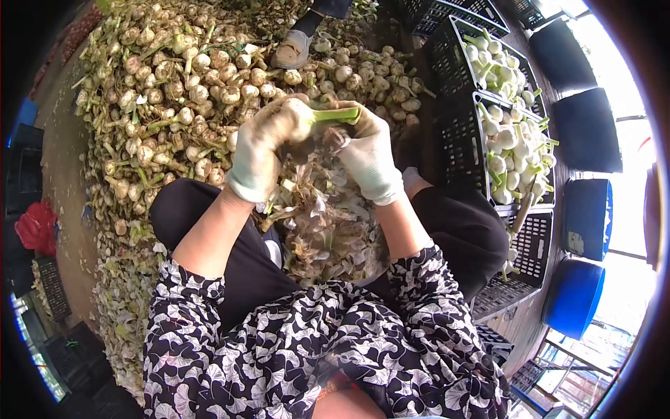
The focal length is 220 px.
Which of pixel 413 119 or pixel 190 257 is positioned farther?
pixel 413 119

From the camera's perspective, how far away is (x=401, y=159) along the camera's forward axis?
60.8 cm

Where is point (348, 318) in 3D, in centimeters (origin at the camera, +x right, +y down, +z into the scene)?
(2.3, 13.2, 25.9)

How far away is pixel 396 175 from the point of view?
0.25 metres

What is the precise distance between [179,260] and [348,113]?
272 mm

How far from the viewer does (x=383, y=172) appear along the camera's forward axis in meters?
0.23

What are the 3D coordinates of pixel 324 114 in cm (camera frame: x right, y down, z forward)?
(-0.7, -11.4, 22.1)

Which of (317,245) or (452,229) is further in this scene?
(317,245)

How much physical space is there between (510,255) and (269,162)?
85.0 centimetres

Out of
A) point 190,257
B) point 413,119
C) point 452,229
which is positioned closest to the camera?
point 190,257

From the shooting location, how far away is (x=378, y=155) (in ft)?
0.75

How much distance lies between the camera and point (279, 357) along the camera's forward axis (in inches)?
6.86

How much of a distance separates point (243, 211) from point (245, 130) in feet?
0.31

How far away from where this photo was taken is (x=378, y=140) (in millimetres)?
224

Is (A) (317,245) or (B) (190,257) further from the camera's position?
(A) (317,245)

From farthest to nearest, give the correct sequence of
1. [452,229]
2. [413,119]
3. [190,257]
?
[413,119] > [452,229] > [190,257]

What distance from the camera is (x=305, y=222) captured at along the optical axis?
58.1 cm

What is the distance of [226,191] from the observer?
0.734ft

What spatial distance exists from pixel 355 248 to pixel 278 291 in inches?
11.80

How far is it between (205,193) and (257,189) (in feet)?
0.37

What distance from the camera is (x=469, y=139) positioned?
0.44m

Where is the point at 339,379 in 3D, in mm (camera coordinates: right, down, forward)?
(9, 156, 164)

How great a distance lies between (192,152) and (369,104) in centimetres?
55.4
